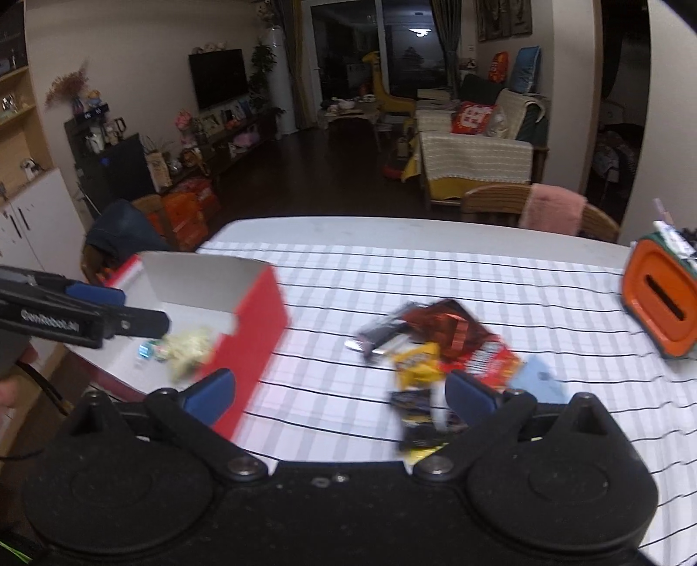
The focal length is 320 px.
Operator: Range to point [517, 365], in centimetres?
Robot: Roughly 32.7 cm from the viewpoint.
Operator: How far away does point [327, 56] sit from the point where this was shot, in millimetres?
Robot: Estimated at 3821 mm.
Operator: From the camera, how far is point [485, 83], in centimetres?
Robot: I'd estimate 257.2 cm.
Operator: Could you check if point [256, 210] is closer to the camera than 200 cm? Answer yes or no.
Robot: no
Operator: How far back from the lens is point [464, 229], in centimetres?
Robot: Maybe 61.1 cm.
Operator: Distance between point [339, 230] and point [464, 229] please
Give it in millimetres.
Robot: Best guess: 254 mm.
